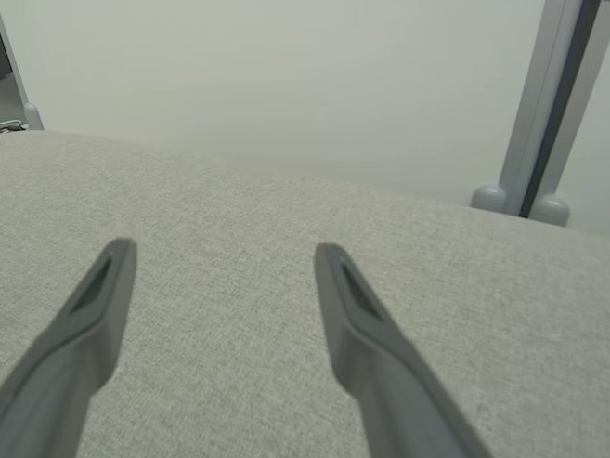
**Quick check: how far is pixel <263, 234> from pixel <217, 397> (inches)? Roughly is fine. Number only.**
5

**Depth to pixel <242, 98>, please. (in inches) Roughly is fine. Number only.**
28

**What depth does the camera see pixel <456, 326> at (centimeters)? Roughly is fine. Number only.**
25

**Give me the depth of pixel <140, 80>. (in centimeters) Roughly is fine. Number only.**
79

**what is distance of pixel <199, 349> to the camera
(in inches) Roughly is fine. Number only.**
9

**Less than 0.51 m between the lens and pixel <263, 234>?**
yes

